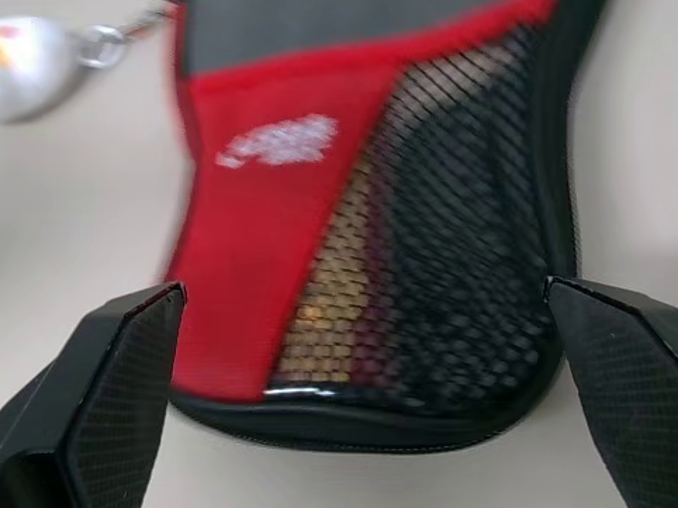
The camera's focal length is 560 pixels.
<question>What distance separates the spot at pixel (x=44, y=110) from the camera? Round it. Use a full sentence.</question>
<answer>The spot at pixel (x=44, y=110) sits 26 cm from the camera.</answer>
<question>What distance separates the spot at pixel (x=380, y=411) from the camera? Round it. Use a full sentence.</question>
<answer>The spot at pixel (x=380, y=411) sits 13 cm from the camera.</answer>
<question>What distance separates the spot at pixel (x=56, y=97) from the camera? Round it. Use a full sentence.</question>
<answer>The spot at pixel (x=56, y=97) sits 26 cm from the camera.</answer>
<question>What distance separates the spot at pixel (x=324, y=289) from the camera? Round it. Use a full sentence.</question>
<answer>The spot at pixel (x=324, y=289) sits 15 cm from the camera.</answer>
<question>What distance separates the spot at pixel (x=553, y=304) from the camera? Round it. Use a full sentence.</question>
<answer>The spot at pixel (x=553, y=304) sits 11 cm from the camera.</answer>
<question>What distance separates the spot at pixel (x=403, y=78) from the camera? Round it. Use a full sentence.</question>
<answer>The spot at pixel (x=403, y=78) sits 17 cm from the camera.</answer>
